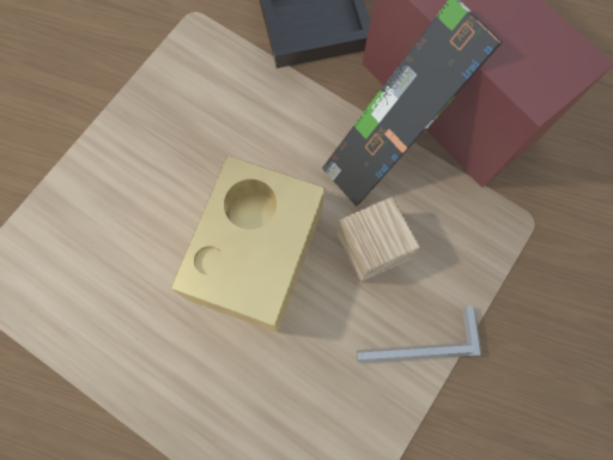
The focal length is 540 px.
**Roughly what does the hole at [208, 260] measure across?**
0.8 inches

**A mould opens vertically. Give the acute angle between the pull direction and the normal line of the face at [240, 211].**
0 deg

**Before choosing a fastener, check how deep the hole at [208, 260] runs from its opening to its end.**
0.2 inches

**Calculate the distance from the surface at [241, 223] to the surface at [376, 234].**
3.7 inches

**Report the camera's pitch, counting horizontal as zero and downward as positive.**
74 deg

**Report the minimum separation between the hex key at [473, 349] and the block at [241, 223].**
2.2 inches

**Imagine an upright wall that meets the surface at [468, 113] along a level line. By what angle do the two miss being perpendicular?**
90 deg

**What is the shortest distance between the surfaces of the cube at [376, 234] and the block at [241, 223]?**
0.6 inches

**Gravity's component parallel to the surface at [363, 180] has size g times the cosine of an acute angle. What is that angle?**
38 deg

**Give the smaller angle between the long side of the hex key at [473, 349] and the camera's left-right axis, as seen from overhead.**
4 deg

